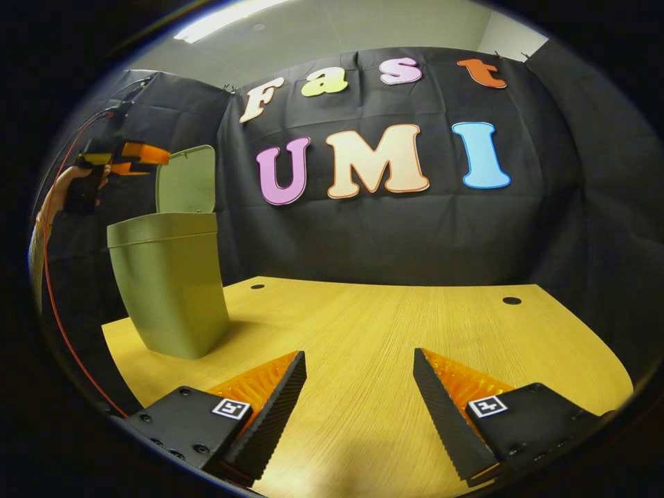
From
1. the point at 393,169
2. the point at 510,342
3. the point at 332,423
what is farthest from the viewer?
the point at 393,169

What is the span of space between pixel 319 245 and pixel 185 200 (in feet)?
1.733

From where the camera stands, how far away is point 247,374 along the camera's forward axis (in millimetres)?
103

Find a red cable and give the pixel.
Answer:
(53, 306)

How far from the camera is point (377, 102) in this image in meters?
0.675

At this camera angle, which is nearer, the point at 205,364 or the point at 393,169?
the point at 205,364

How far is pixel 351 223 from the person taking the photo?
2.559ft

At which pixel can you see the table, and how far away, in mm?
[367, 325], 438 mm

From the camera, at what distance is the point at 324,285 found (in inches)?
31.40

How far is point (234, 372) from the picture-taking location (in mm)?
278

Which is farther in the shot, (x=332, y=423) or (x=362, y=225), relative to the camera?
(x=362, y=225)

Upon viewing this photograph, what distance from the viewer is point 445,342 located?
0.323 m

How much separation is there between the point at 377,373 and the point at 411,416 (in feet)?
0.326

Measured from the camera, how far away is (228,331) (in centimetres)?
43.5

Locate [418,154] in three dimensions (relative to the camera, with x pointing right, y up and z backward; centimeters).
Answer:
(26.9, 35.6, -64.3)

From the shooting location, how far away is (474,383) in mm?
77

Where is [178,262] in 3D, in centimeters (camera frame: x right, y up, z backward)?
(-24.9, -1.6, -30.5)

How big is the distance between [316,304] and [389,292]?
0.725 feet

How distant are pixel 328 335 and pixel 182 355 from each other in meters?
0.295
